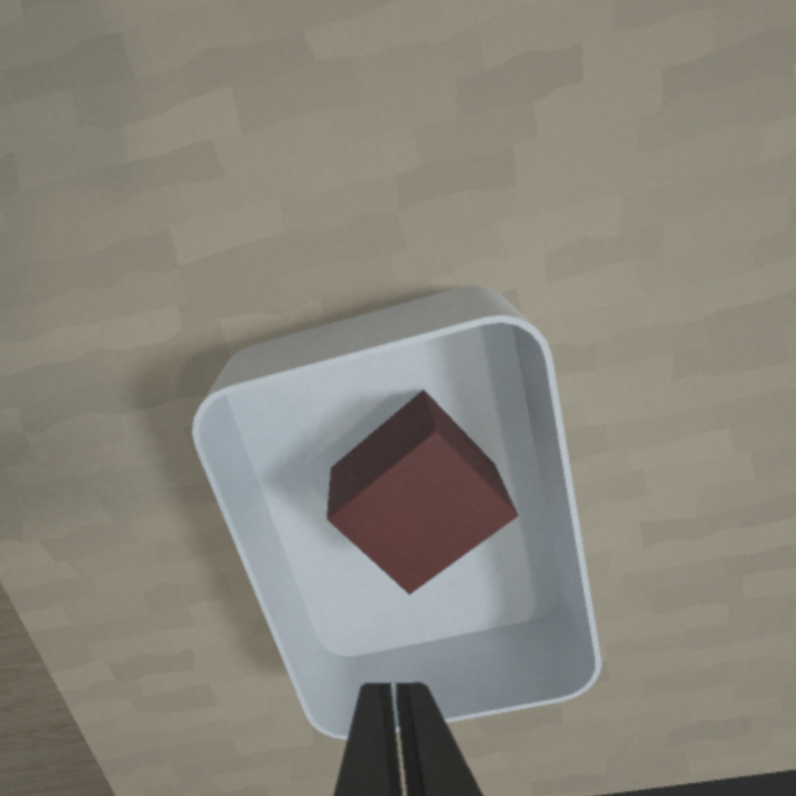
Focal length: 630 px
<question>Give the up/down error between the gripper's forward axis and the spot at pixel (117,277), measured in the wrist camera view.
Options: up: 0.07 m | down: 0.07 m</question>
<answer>up: 0.07 m</answer>
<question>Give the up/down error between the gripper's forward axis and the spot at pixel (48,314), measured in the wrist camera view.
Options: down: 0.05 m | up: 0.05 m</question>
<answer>up: 0.05 m</answer>
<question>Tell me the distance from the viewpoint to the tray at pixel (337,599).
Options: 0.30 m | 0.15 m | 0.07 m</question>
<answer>0.30 m</answer>
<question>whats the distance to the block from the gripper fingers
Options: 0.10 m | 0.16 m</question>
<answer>0.10 m</answer>
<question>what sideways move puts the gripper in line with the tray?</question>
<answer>left: 0.01 m</answer>
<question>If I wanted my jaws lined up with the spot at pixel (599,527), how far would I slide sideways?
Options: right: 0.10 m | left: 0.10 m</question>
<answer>right: 0.10 m</answer>
